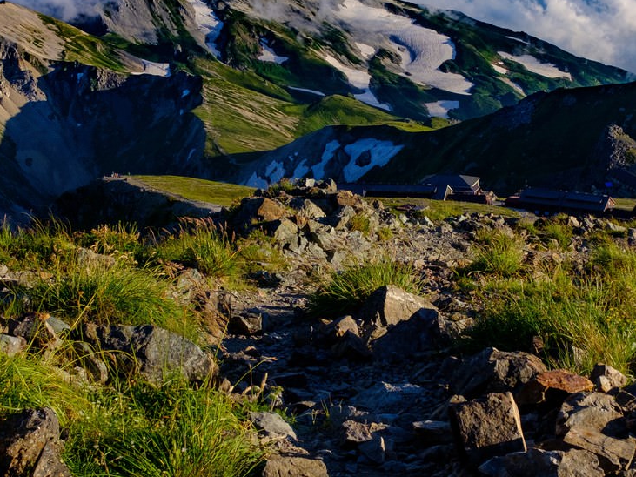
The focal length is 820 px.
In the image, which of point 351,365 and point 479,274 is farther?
point 479,274

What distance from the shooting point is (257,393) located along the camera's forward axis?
8.99 metres

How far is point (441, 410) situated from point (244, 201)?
14.5 meters

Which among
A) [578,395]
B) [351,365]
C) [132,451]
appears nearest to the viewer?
[132,451]

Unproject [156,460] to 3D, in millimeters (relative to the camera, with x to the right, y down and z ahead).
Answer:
(-1248, 1727, 6402)

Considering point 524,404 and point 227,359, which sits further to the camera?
point 227,359

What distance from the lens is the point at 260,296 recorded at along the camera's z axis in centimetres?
1491

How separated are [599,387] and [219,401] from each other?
3909 millimetres

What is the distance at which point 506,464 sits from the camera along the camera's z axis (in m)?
6.50

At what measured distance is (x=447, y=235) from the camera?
2345 cm

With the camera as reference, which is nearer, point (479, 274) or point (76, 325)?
point (76, 325)

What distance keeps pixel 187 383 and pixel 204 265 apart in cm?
766

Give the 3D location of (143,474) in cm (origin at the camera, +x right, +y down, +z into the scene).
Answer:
(-129, 178, 618)

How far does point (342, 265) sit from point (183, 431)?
1140 cm

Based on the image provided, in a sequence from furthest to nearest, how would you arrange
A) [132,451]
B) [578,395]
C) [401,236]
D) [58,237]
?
[401,236] > [58,237] > [578,395] > [132,451]

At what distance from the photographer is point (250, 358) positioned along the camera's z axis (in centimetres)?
1090

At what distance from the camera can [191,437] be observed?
6.56 meters

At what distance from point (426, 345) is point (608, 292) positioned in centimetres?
412

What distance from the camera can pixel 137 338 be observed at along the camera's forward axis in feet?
29.0

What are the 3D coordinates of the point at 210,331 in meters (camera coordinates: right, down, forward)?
(-1.51, 1.34, 11.80)

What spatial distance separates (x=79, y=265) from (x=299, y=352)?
12.0ft

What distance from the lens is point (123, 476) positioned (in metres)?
6.08

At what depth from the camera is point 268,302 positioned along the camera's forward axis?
14.6 metres
